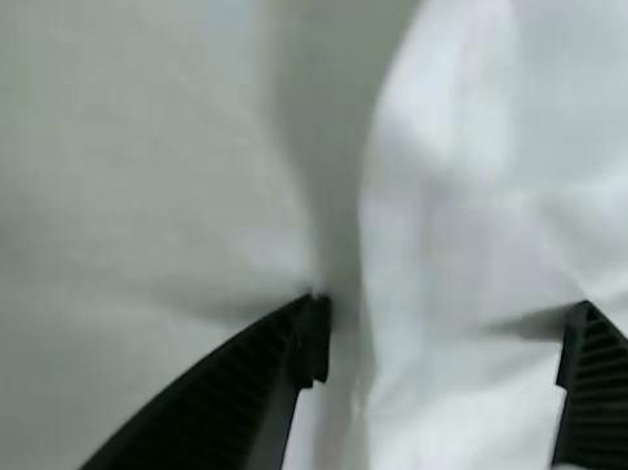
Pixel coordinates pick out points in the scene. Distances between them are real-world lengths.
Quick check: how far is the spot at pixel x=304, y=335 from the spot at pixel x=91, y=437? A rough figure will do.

I get 70 millimetres.

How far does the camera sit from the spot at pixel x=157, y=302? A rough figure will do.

About 137 millimetres.

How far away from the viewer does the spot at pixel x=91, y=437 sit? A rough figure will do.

Somewhere near 152 millimetres.

